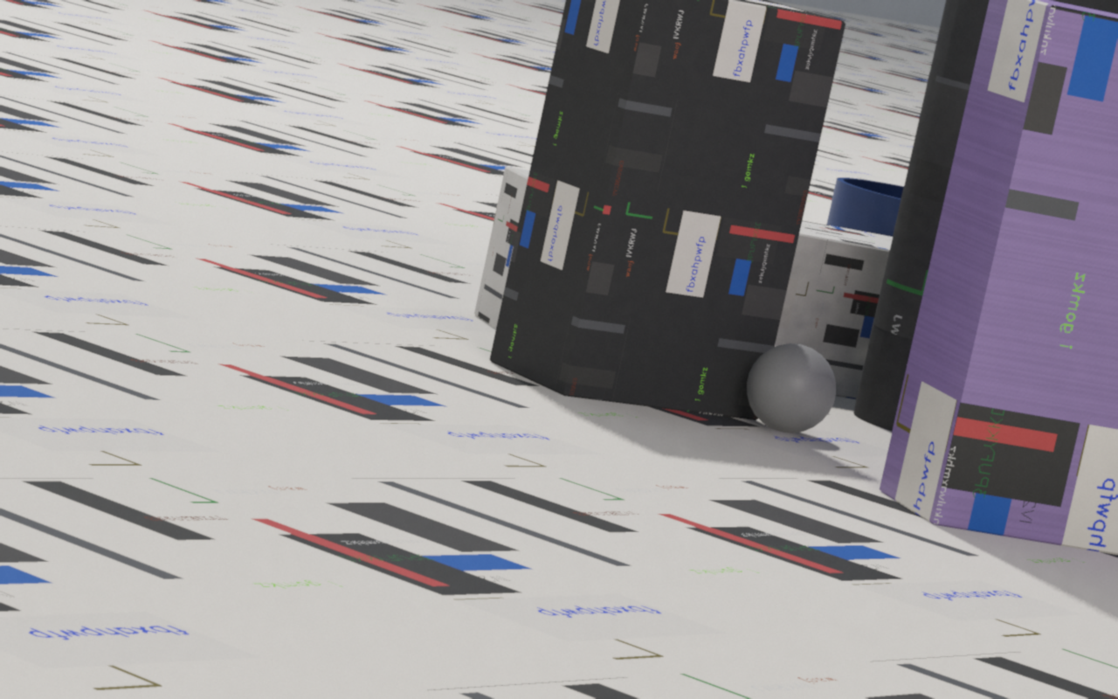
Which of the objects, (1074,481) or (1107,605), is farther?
(1074,481)

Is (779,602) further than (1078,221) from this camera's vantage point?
No

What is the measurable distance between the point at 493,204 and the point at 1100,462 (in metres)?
0.857

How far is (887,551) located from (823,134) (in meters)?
2.119

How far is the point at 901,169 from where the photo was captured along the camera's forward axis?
10.916 ft

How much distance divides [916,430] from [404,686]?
0.517 m

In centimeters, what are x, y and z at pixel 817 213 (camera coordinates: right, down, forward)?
(17.1, -9.0, 274.5)

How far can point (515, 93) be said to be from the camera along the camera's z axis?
3244mm

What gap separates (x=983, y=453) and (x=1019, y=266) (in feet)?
0.229

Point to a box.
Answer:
[665, 199]

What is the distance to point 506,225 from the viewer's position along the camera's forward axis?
5.967 feet

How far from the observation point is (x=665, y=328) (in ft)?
5.475

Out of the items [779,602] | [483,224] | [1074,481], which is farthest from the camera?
[483,224]

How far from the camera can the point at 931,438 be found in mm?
1539

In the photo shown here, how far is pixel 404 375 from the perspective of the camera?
1617 mm

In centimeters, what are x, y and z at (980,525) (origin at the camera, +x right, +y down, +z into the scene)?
(15.5, 6.5, 153.0)

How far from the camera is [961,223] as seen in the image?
5.071 feet

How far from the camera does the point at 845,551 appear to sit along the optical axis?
56.10 inches
